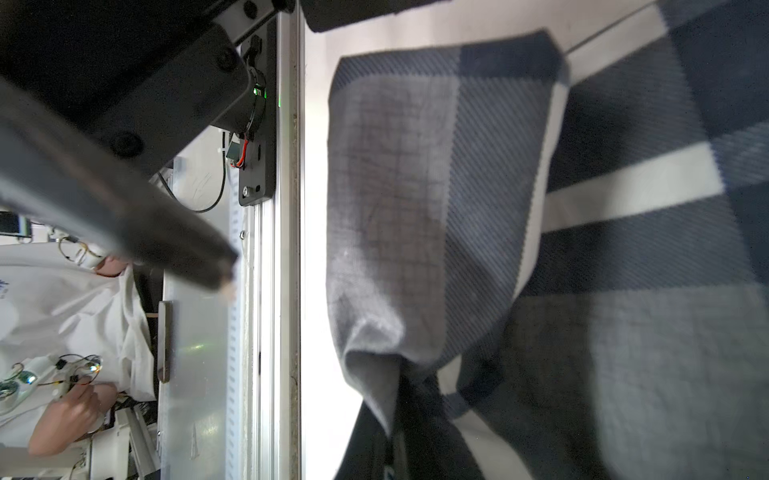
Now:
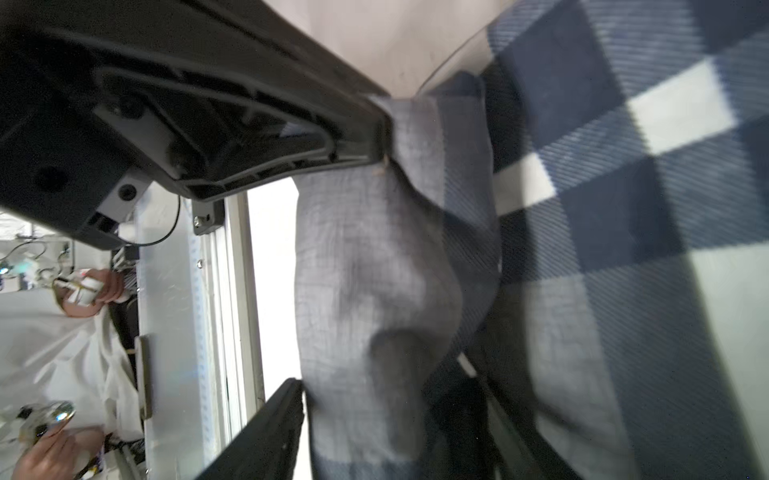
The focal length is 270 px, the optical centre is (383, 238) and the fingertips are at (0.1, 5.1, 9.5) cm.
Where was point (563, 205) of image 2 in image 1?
[732, 204]
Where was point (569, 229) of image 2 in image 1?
[739, 231]
